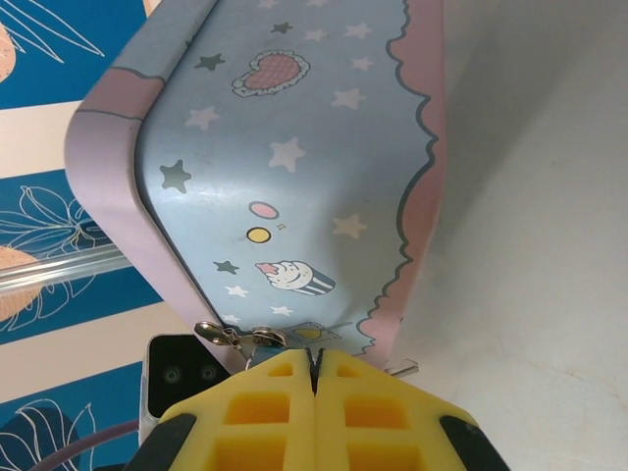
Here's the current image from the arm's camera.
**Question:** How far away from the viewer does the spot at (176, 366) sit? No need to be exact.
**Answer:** 19 cm

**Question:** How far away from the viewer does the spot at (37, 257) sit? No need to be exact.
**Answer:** 75 cm

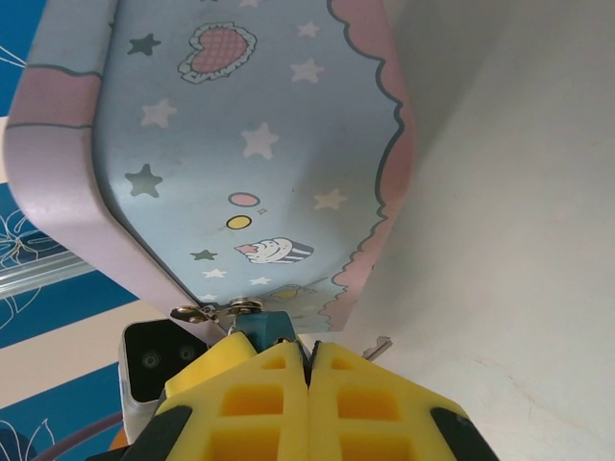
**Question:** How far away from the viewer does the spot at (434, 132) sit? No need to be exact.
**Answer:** 17 cm

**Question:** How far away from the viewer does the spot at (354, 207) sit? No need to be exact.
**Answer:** 8 cm

